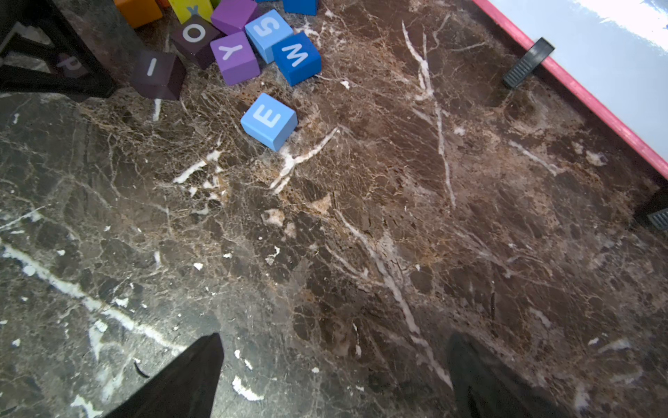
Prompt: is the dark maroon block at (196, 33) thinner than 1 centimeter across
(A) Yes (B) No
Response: (B) No

